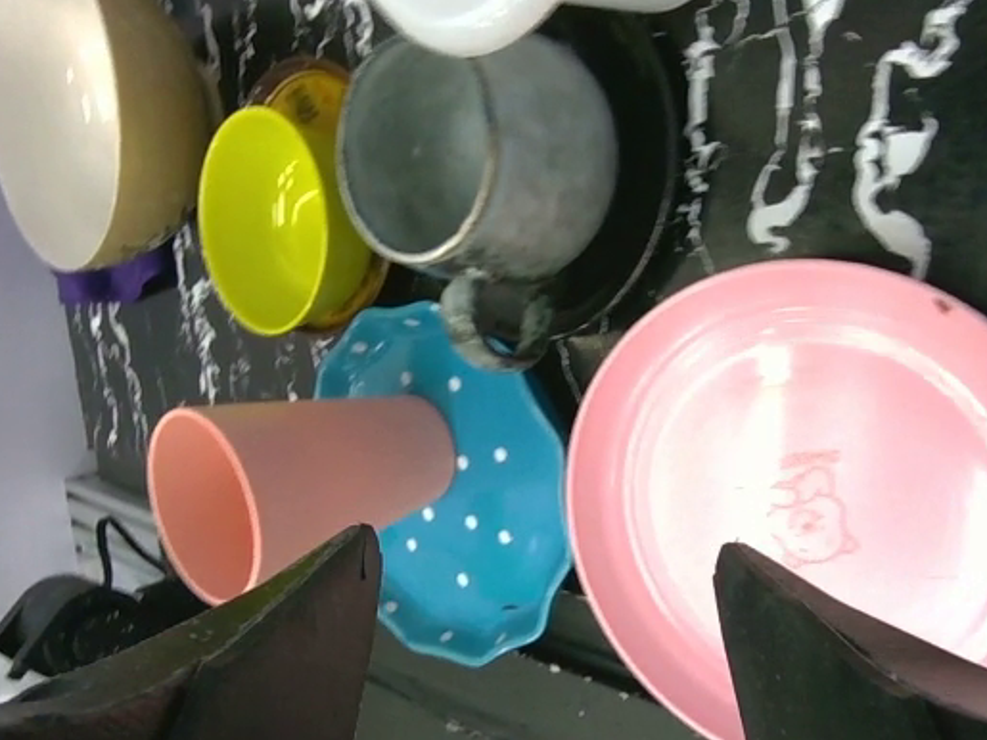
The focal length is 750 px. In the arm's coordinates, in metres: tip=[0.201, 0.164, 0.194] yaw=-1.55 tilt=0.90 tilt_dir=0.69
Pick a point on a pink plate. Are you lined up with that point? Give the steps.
Pink plate: at (828, 415)
Spot straight below the gripper: (829, 432)
Error right in the picture ~ -0.001 m
Error up in the picture ~ 0.007 m
Picture right, in the arm's axes = (cos(yaw), sin(yaw)) = (cos(-1.55), sin(-1.55)) = (0.021, -1.000)
Picture up, in the arm's axes = (-sin(yaw), cos(yaw)) = (1.000, 0.021)
Move = error right * picture right + error up * picture up = -0.001 * (0.021, -1.000) + 0.007 * (1.000, 0.021) = (0.007, 0.001) m
Goal = tip + move = (0.201, 0.164) + (0.007, 0.001) = (0.208, 0.165) m
Length of the move = sqrt(0.007**2 + 0.001**2) = 0.007 m
Lined up (within 0.02 m)? 0.007 < 0.02, so yes
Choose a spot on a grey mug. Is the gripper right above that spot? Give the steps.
Grey mug: at (466, 169)
Spot straight below the gripper: (829, 432)
Error right in the picture ~ -0.159 m
Error up in the picture ~ 0.106 m
Picture right, in the arm's axes = (cos(yaw), sin(yaw)) = (cos(-1.55), sin(-1.55)) = (0.021, -1.000)
Picture up, in the arm's axes = (-sin(yaw), cos(yaw)) = (1.000, 0.021)
Move = error right * picture right + error up * picture up = -0.159 * (0.021, -1.000) + 0.106 * (1.000, 0.021) = (0.103, 0.161) m
Goal = tip + move = (0.201, 0.164) + (0.103, 0.161) = (0.304, 0.325) m
Length of the move = sqrt(0.103**2 + 0.161**2) = 0.191 m
Lined up (within 0.02 m)? 0.191 >= 0.02, so no
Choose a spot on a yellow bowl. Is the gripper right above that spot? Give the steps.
Yellow bowl: at (286, 257)
Spot straight below the gripper: (829, 432)
Error right in the picture ~ -0.309 m
Error up in the picture ~ 0.074 m
Picture right, in the arm's axes = (cos(yaw), sin(yaw)) = (cos(-1.55), sin(-1.55)) = (0.021, -1.000)
Picture up, in the arm's axes = (-sin(yaw), cos(yaw)) = (1.000, 0.021)
Move = error right * picture right + error up * picture up = -0.309 * (0.021, -1.000) + 0.074 * (1.000, 0.021) = (0.068, 0.311) m
Goal = tip + move = (0.201, 0.164) + (0.068, 0.311) = (0.269, 0.475) m
Length of the move = sqrt(0.068**2 + 0.311**2) = 0.318 m
Lined up (within 0.02 m)? 0.318 >= 0.02, so no
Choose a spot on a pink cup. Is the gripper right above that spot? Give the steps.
Pink cup: at (253, 482)
Spot straight below the gripper: (829, 432)
Error right in the picture ~ -0.178 m
Error up in the picture ~ -0.019 m
Picture right, in the arm's axes = (cos(yaw), sin(yaw)) = (cos(-1.55), sin(-1.55)) = (0.021, -1.000)
Picture up, in the arm's axes = (-sin(yaw), cos(yaw)) = (1.000, 0.021)
Move = error right * picture right + error up * picture up = -0.178 * (0.021, -1.000) + (-0.019) * (1.000, 0.021) = (-0.023, 0.178) m
Goal = tip + move = (0.201, 0.164) + (-0.023, 0.178) = (0.178, 0.342) m
Length of the move = sqrt((-0.023)**2 + 0.178**2) = 0.179 m
Lined up (within 0.02 m)? 0.179 >= 0.02, so no
